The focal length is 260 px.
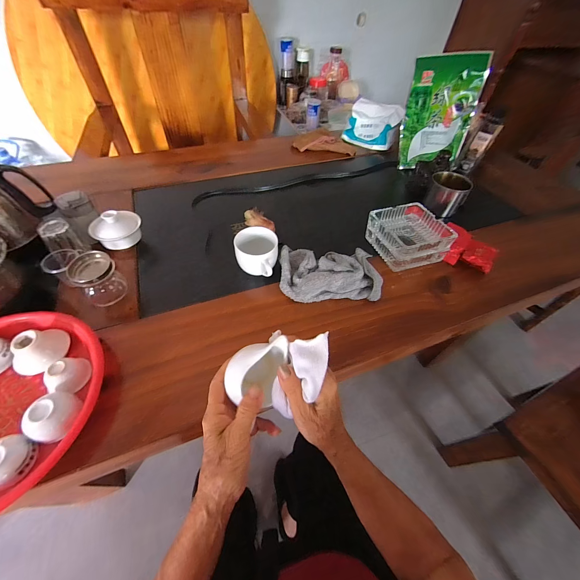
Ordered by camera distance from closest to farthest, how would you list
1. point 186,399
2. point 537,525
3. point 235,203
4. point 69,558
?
point 186,399 → point 235,203 → point 69,558 → point 537,525

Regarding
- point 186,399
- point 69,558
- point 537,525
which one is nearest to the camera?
point 186,399

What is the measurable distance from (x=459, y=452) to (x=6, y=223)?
135.0 centimetres

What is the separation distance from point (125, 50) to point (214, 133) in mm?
487

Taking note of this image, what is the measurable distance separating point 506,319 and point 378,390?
724 mm

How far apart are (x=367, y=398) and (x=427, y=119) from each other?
985mm

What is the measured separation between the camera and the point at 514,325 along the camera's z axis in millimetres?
1237

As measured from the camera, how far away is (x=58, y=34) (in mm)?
1066

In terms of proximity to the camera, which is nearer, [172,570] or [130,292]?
[172,570]

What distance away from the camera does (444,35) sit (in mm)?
1467

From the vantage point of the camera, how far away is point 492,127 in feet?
2.039

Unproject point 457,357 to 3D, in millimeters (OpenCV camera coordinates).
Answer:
(782, 314, 1232)

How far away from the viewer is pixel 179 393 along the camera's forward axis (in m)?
0.360

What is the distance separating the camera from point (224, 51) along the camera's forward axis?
1.280m

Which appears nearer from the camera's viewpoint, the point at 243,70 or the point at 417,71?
the point at 417,71

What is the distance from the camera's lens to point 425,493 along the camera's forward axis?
0.910 meters

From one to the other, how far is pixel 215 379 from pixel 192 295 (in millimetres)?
198

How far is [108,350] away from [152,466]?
0.771 m

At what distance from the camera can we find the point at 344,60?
1501 millimetres

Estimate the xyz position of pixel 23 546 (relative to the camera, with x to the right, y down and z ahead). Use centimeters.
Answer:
(-79.0, 75.8, 78.0)

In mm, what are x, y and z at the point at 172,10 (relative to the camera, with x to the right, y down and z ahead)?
(-448, -1064, 1002)

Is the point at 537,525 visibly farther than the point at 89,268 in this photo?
Yes

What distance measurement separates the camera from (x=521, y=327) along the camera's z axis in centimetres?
131.8
